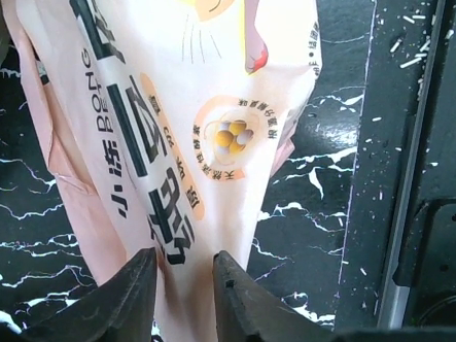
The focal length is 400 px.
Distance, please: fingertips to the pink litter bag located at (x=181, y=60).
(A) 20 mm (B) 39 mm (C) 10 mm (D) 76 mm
D
